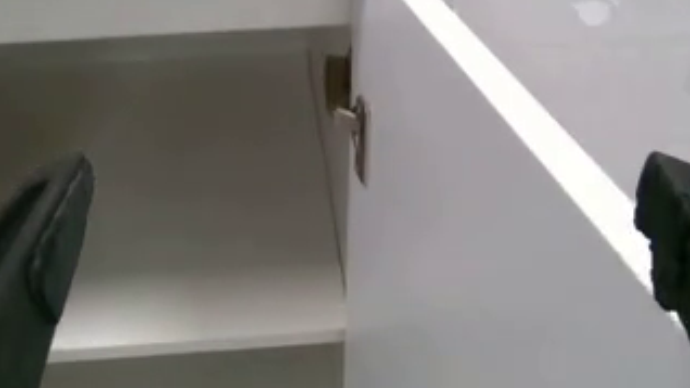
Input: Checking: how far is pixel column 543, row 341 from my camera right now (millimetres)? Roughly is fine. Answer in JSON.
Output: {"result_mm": 255}
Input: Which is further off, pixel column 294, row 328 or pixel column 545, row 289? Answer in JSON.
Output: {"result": "pixel column 294, row 328"}
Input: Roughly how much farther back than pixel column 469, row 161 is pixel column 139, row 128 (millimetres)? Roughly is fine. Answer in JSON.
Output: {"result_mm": 512}
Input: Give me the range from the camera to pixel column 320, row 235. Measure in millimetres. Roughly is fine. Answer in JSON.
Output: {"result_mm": 681}
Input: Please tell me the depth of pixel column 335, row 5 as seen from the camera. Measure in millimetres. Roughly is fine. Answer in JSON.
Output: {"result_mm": 403}
